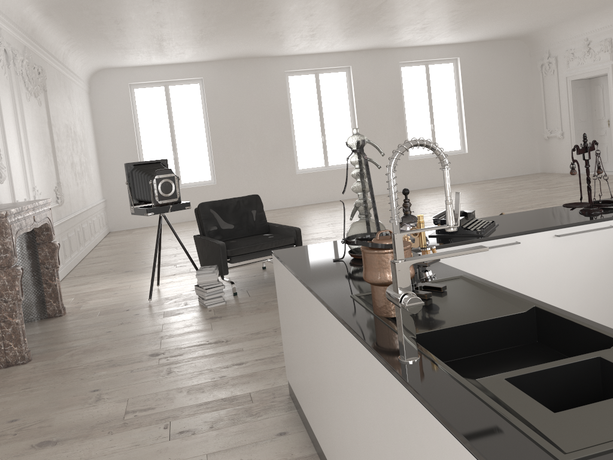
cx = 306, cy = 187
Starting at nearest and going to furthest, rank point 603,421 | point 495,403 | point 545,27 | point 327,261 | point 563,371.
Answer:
point 603,421 → point 495,403 → point 563,371 → point 327,261 → point 545,27

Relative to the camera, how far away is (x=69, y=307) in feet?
19.3

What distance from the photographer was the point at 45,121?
782cm

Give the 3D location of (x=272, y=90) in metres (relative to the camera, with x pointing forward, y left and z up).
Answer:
(13.35, 0.85, 2.44)

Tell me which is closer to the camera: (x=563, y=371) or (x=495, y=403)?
(x=495, y=403)

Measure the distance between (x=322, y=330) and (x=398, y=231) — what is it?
0.87 metres

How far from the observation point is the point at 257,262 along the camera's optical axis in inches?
242

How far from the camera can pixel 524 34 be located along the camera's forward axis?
558 inches

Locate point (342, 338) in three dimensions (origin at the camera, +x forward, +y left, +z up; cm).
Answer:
(180, -12, -51)

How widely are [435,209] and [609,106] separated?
644 centimetres

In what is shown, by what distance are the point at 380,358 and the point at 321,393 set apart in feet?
3.09

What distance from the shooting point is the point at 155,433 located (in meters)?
2.91

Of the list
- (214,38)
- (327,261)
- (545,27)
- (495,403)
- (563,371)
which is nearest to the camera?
(495,403)

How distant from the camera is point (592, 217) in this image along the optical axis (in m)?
3.07

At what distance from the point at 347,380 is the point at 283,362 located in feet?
6.56

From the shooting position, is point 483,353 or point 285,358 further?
point 285,358

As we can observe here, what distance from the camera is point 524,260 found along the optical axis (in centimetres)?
289

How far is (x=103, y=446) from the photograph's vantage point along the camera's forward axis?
2.84 m

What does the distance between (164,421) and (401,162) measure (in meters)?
11.9

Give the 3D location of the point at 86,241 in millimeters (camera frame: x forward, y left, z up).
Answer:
(9697, 4031, -979)

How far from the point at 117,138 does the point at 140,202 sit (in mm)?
7130

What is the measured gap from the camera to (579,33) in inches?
517
